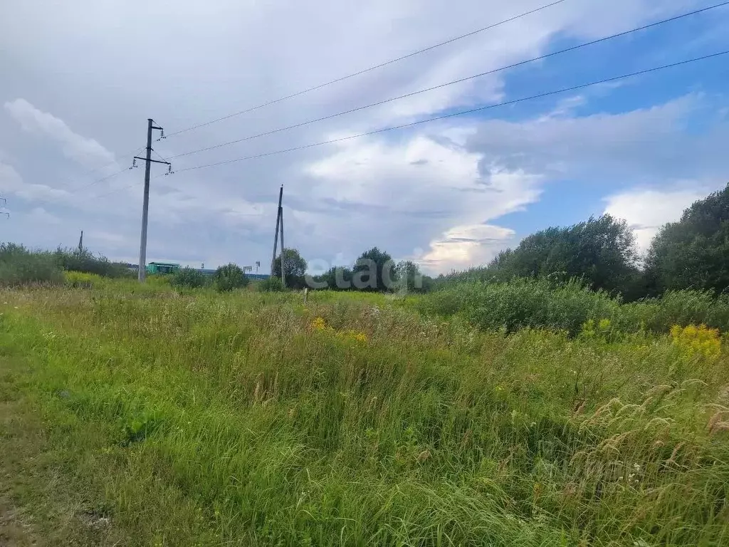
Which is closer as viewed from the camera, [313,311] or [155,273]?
[313,311]

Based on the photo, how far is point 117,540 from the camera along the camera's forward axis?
221cm

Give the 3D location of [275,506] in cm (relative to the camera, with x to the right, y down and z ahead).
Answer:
(-57, 149, 246)

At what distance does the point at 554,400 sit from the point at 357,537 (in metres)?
2.62

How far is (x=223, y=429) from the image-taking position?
3.32 meters

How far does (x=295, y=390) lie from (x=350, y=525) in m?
2.12

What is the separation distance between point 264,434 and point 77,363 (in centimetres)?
335

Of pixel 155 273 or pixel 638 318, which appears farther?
pixel 155 273

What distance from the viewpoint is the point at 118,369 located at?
16.0ft

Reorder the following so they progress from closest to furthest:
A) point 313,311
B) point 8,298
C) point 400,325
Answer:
point 400,325 → point 313,311 → point 8,298

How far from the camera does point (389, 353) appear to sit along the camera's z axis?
489 centimetres

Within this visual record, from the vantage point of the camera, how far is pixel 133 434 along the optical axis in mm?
3332

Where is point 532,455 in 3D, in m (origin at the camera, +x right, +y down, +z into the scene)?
(1.42, 1.53, 3.22)

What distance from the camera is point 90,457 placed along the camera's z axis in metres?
2.92

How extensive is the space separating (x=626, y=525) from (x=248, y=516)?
2.31 meters

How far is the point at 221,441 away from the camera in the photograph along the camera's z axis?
3.14 metres

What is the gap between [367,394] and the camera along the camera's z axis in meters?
4.10

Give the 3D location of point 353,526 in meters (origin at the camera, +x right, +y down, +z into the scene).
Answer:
(-0.07, 1.51, 2.29)

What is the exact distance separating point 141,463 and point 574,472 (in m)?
3.21

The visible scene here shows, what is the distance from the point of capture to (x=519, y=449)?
3.14 m

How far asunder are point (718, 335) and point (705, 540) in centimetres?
1016

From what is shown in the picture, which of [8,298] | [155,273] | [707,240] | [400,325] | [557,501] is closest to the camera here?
[557,501]

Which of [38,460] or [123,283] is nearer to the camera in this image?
[38,460]
